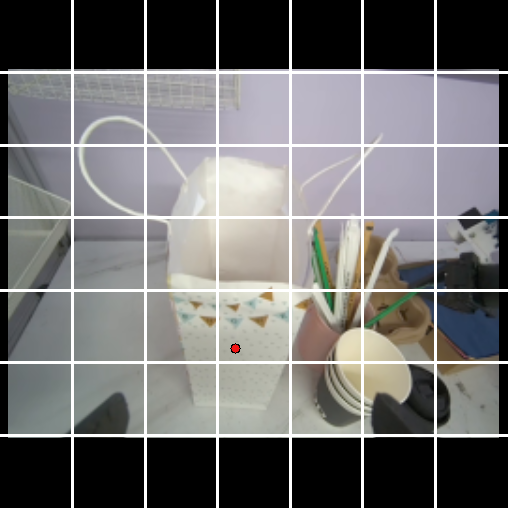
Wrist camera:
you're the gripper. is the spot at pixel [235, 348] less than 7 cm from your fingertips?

No.

